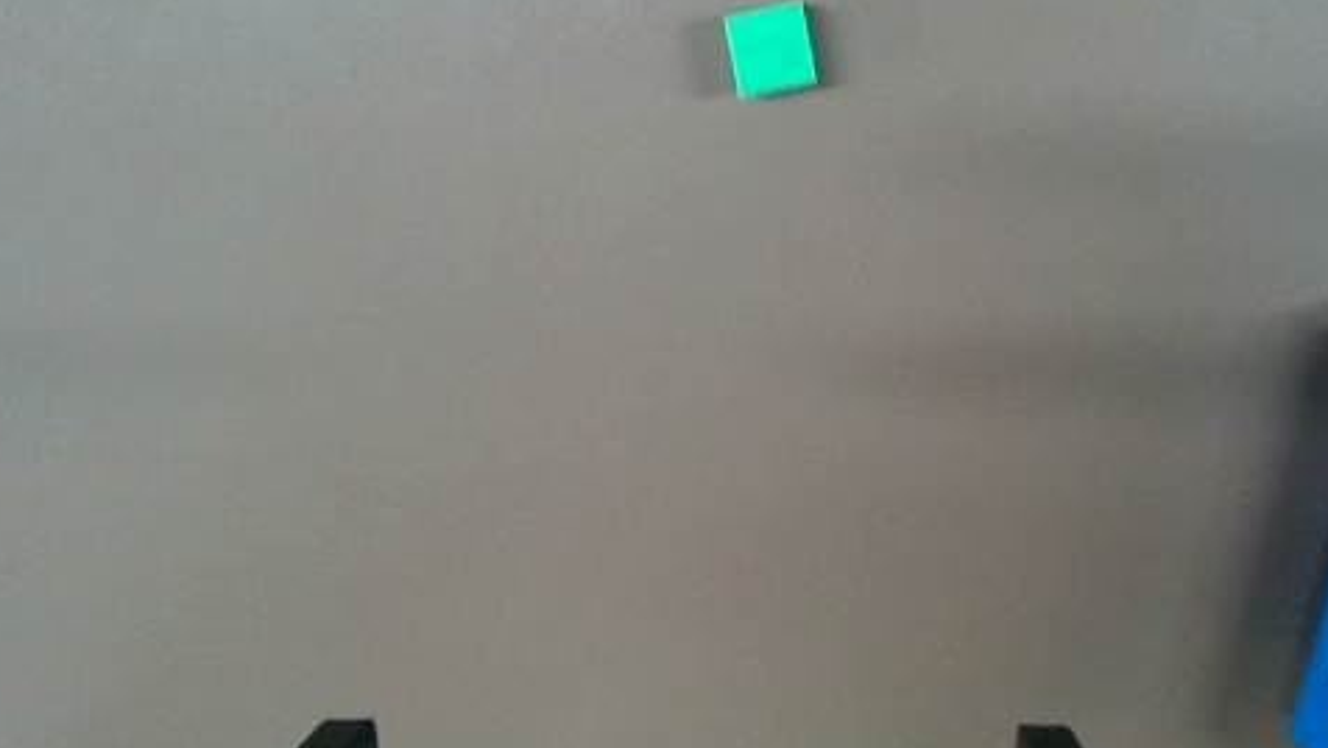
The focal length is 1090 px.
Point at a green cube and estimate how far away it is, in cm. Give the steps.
Position in the image: (768, 40)
Edges: (764, 8), (778, 94)
Size in pixels = sqrt((778 - 764)**2 + (94 - 8)**2) = 87 px
Actual size ~ 3.6 cm
Depth = focal length * actual size / size in pixels = 1090 * 3.6 / 87 = 45.1 cm
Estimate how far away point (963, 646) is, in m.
0.598
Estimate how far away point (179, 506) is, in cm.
58.2
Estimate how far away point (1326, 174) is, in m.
0.505
